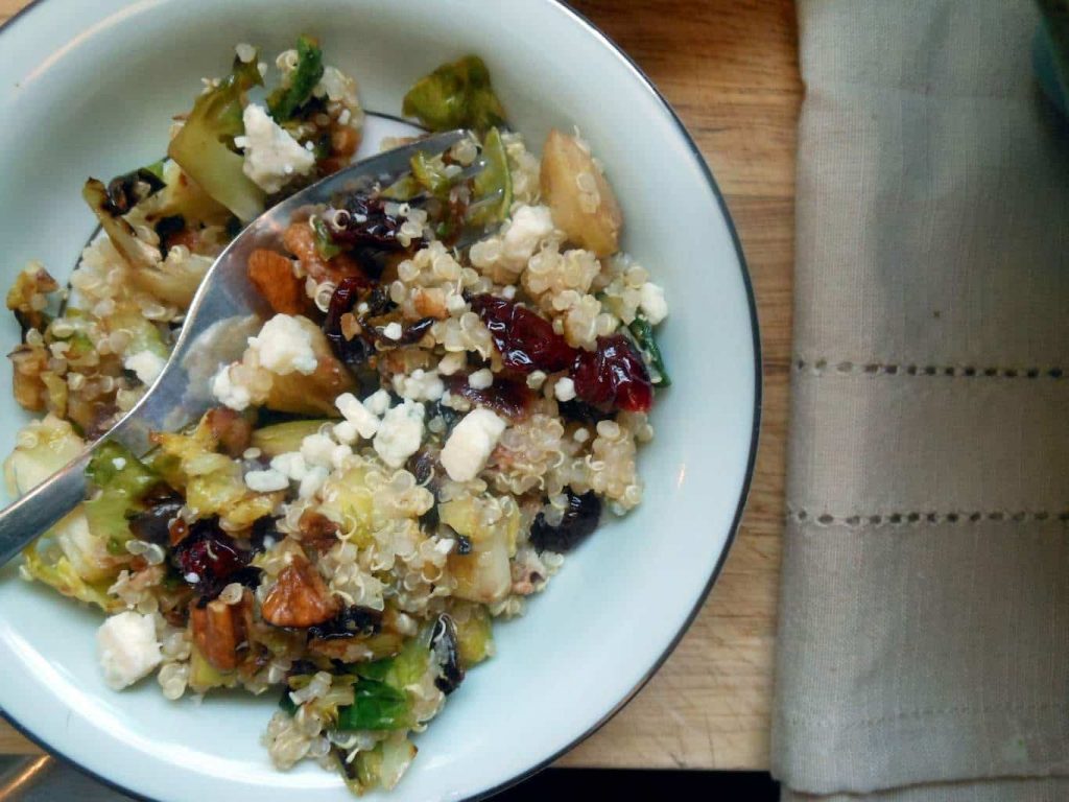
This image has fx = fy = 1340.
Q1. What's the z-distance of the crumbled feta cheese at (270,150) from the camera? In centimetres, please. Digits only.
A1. 23.6

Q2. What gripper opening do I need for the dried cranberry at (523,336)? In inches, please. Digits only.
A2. 0.4

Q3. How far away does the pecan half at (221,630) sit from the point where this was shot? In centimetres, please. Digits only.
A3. 22.8

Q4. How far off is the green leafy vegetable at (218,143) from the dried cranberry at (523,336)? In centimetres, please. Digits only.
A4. 6.5

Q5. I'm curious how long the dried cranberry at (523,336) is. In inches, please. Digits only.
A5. 0.8

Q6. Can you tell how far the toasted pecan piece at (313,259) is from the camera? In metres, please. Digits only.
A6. 0.238

